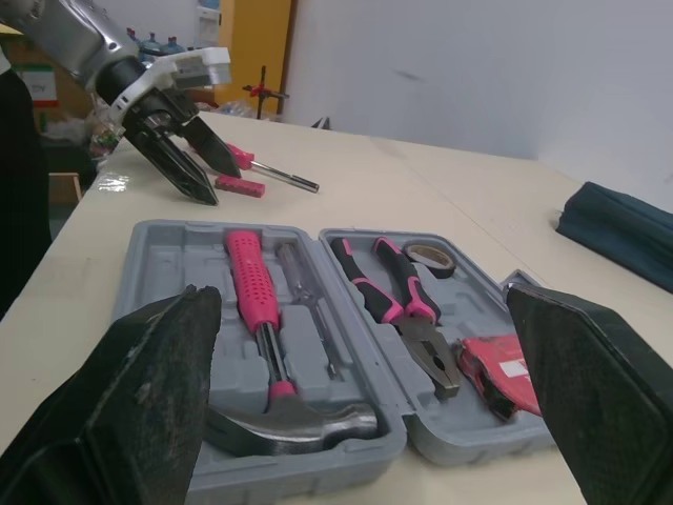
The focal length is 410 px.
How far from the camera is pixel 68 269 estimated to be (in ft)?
0.840

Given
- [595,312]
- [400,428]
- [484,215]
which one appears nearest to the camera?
[595,312]

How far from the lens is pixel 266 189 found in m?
0.438

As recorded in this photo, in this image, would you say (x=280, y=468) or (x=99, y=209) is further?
(x=99, y=209)

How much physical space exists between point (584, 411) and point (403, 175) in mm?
552

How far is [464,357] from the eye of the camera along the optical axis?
0.233 metres

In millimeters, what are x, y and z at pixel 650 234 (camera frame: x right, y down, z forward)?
(342, -20, 443)

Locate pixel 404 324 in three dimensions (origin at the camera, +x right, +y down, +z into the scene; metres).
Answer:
(0.040, 0.043, 0.247)

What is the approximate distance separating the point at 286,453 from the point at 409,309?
125 mm

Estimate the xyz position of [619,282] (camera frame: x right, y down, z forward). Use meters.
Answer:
(0.295, 0.031, 0.423)

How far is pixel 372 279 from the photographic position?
30.0cm

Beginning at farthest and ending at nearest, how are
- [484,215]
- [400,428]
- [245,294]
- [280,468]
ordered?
1. [484,215]
2. [245,294]
3. [400,428]
4. [280,468]

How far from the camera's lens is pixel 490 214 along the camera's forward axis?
0.528 metres

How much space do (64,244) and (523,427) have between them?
0.301m

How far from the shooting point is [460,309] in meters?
0.287

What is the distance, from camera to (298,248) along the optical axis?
30.6 cm

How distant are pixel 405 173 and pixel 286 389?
0.474 m

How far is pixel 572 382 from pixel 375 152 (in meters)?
0.643

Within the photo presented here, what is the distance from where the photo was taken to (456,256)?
345 mm

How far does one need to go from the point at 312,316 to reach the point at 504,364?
11.0 centimetres

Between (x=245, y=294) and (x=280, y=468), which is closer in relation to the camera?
(x=280, y=468)

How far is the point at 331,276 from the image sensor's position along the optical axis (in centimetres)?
27.1

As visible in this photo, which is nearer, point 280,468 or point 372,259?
point 280,468
